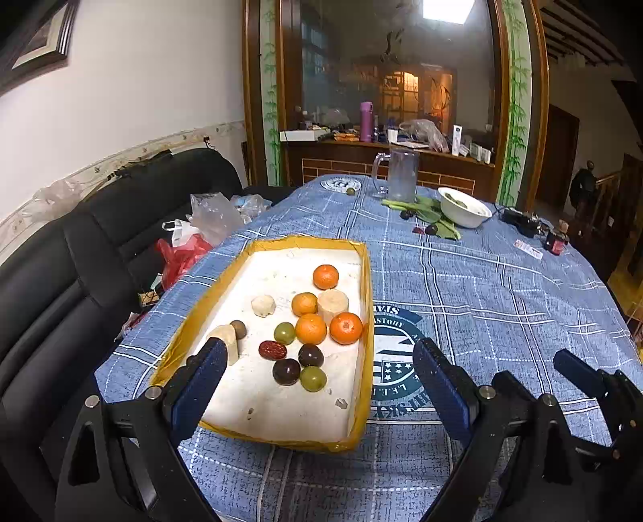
- camera-to-spot at pixel [299, 86] distance (cm): 123.9
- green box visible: no
- red date pixel: [272, 349]
